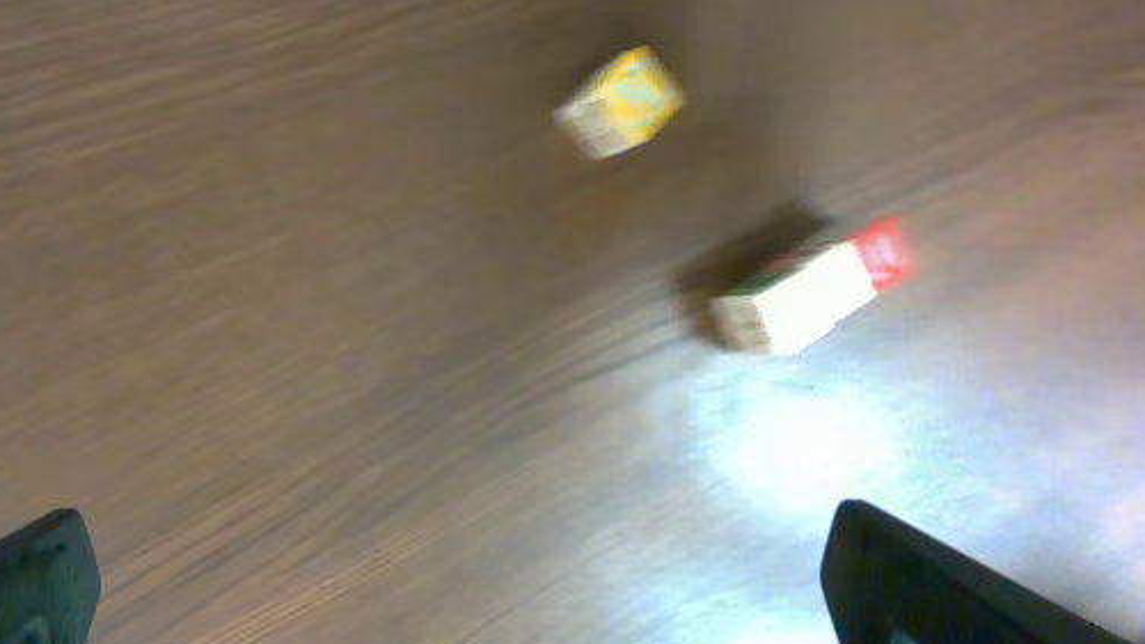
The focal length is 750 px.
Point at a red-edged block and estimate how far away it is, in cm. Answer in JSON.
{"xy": [882, 246], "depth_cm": 35.5}
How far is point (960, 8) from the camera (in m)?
0.43
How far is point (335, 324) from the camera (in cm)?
29.2
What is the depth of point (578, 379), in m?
0.33
